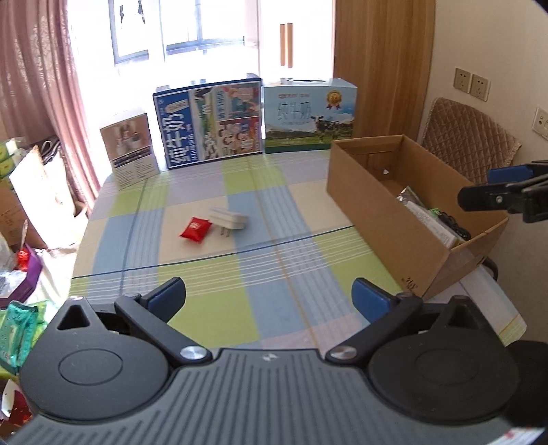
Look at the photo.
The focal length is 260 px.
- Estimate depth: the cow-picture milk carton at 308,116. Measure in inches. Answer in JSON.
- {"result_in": 26.6}
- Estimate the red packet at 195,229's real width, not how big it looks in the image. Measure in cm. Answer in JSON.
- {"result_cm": 4.0}
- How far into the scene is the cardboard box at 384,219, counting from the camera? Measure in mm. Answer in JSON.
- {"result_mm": 390}
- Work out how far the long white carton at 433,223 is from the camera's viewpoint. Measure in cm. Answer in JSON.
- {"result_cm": 36.2}
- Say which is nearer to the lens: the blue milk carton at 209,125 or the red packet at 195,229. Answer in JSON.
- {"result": "red packet"}
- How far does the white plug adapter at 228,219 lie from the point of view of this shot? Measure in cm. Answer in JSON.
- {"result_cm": 44.8}
